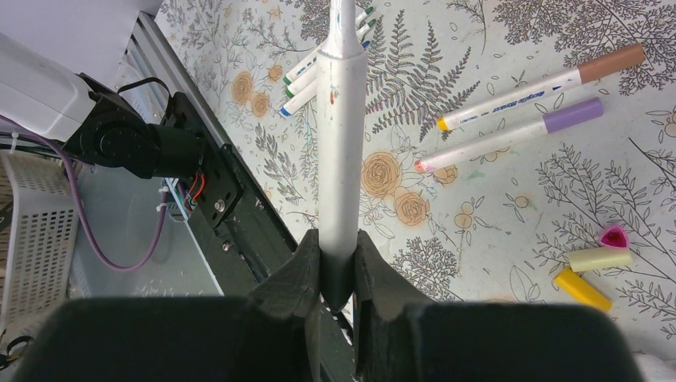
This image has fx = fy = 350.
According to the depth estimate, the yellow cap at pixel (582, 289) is 0.207 meters from the camera.
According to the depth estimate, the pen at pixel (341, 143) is 0.093 meters from the camera.
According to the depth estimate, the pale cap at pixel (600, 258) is 0.200 meters from the camera.
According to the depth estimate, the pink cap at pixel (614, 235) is 0.186 meters from the camera.
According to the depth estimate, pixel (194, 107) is 0.458 meters from the camera.
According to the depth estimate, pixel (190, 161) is 0.414 meters from the camera.
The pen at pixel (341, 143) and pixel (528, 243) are 0.194 meters apart.
